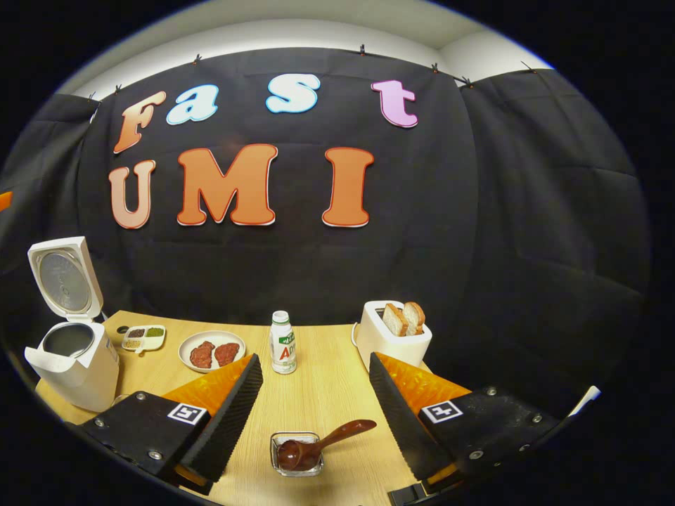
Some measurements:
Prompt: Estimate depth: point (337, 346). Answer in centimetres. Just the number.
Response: 65.2

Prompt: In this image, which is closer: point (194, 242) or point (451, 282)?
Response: point (194, 242)

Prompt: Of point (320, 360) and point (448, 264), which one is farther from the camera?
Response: point (448, 264)

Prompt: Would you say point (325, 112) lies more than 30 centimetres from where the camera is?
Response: yep

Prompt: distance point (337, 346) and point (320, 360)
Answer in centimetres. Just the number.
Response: 9.1

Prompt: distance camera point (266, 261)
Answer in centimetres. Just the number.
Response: 75.6

